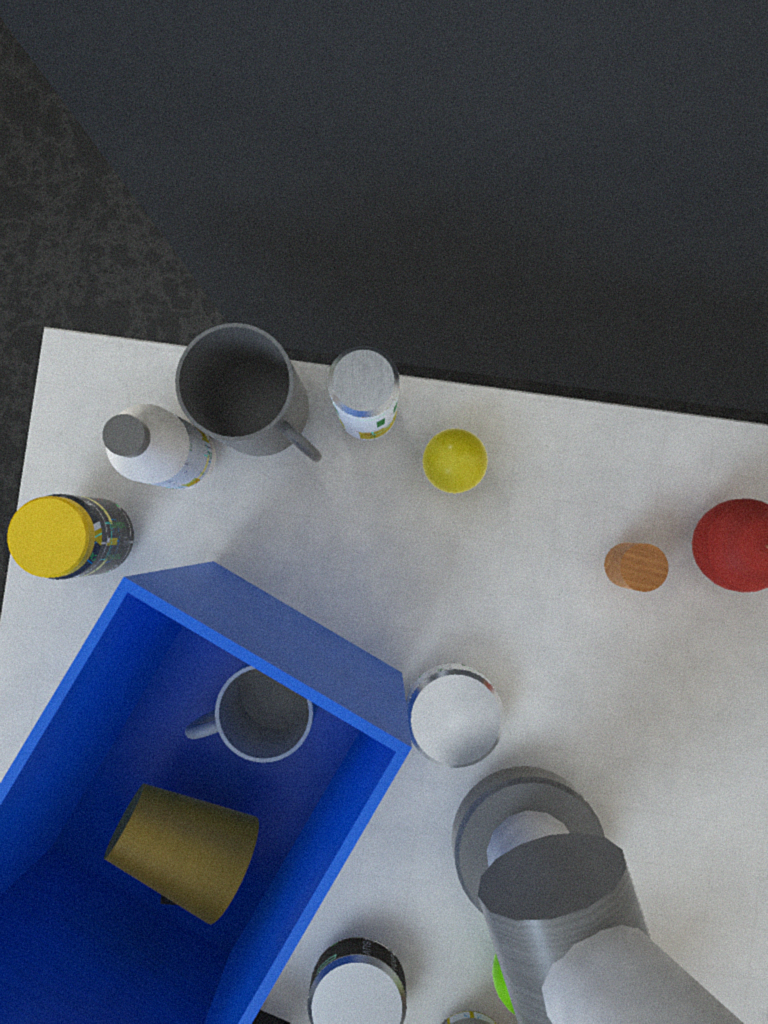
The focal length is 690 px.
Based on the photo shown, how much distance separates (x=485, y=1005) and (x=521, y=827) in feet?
0.640

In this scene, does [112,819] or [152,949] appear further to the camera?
[112,819]

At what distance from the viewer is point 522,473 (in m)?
0.638

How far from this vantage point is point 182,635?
630 mm

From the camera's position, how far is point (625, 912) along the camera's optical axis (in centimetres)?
42.2

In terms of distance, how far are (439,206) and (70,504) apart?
0.488m

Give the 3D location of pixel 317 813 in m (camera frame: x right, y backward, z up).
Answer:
(-0.056, -0.589, -0.256)

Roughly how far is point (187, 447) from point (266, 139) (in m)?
0.326

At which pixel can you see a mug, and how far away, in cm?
[244,391], 63.5 cm

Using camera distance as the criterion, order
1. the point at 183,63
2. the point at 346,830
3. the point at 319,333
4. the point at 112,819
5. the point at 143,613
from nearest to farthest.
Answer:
the point at 346,830 < the point at 143,613 < the point at 183,63 < the point at 112,819 < the point at 319,333

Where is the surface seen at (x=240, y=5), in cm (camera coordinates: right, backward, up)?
(-10.1, -49.0, 35.7)

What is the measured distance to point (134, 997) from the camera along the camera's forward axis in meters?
0.520

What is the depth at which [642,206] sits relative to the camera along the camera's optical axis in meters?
0.689

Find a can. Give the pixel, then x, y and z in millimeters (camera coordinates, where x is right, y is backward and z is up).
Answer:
[454, 715], at (61, -597, -175)

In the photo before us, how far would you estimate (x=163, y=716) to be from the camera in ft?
2.061

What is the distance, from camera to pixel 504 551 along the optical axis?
2.085 ft

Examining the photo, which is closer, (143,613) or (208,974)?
(143,613)

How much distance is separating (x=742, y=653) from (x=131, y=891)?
1.945 ft

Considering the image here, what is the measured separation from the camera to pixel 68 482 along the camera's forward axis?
637mm
